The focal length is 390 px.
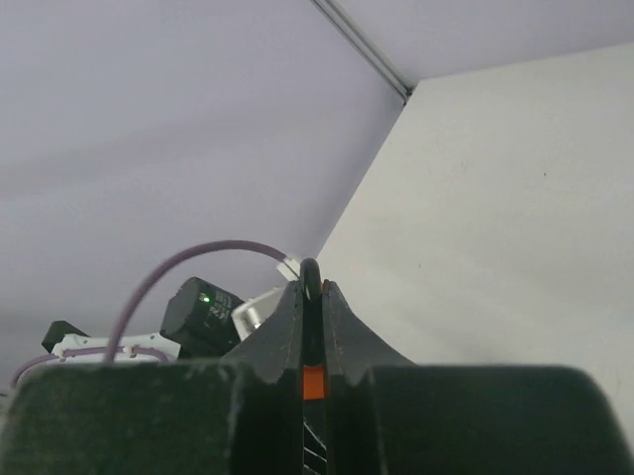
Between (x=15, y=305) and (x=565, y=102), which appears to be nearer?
(x=565, y=102)

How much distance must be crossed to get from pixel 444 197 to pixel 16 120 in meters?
0.740

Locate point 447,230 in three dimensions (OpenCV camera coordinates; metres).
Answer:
(0.219, -0.022, 0.656)

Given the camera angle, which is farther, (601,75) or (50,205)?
(50,205)

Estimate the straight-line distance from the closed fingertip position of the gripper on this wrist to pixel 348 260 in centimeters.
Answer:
66.9

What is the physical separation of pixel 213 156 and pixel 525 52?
2.079 ft

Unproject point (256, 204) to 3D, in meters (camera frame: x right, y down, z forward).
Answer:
(-0.143, -0.088, 0.890)

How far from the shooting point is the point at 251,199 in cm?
88.2

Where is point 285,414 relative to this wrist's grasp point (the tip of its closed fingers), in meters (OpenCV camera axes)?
(-0.003, 0.005, -0.099)

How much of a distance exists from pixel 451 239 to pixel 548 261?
161 mm

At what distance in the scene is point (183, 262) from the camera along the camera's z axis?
839mm

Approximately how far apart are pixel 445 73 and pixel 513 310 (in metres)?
0.599

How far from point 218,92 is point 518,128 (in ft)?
1.875

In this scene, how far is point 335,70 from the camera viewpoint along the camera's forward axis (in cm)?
90.4

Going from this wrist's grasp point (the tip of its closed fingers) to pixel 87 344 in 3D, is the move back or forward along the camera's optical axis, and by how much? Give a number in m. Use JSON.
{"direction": "forward", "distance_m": 0.303}

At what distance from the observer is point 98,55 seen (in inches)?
26.43

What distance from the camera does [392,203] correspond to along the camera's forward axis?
2.609 ft

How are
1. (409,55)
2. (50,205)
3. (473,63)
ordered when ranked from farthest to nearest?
(409,55) > (473,63) > (50,205)

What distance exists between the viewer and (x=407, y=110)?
0.921 m

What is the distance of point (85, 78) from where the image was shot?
0.669 m

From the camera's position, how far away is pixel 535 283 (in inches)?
19.73

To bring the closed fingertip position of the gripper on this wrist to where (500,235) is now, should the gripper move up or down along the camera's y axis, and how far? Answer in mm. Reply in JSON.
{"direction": "up", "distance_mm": 29}

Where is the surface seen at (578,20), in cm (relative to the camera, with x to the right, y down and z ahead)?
(39.9, -34.2, 58.8)

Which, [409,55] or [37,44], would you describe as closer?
[37,44]

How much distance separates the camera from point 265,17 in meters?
0.796

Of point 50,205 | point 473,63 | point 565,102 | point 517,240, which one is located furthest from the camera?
point 473,63

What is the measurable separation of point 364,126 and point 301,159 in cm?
19.6
